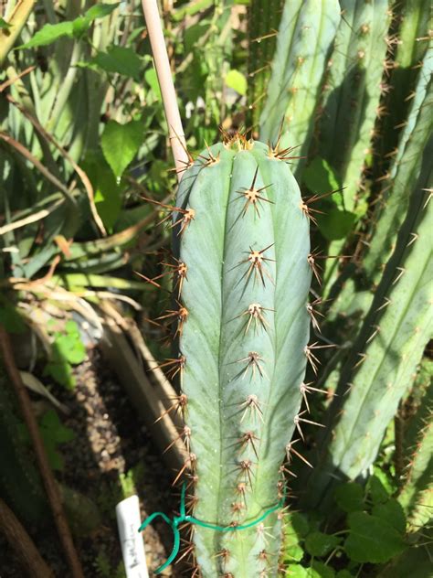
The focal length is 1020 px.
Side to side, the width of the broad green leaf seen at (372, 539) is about 43 millimetres.
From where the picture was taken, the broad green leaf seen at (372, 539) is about 778 millimetres away.
